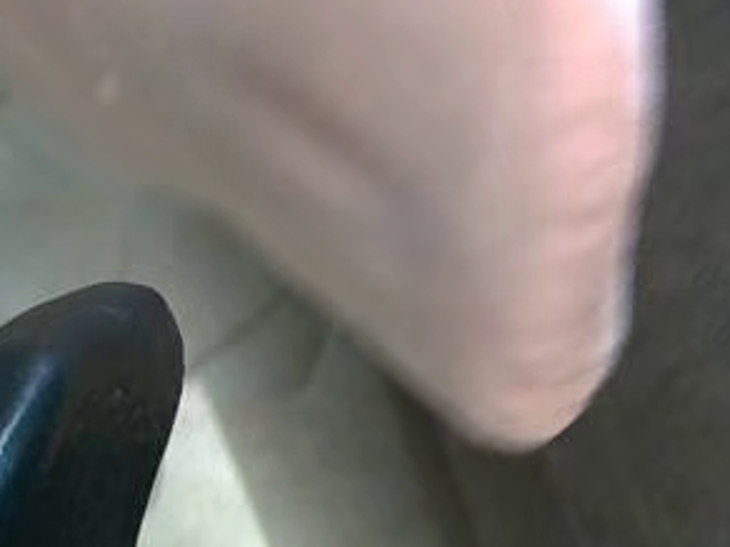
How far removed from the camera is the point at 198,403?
0.714 m

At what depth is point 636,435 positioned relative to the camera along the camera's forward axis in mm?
367

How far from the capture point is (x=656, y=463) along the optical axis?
36.4cm

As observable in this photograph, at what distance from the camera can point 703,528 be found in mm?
358

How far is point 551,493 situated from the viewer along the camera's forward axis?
40.5 cm

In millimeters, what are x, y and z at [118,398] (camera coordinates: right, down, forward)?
(-19, 10, 78)

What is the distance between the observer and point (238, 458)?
2.338 feet

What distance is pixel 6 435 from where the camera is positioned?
2.58 inches

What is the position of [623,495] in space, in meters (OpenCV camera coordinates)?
(0.096, 0.083, 0.376)

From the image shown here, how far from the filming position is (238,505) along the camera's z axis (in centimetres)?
70.4

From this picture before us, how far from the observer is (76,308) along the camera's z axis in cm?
8.1

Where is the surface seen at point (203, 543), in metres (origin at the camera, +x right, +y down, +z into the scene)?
(-0.113, 0.187, 0.689)
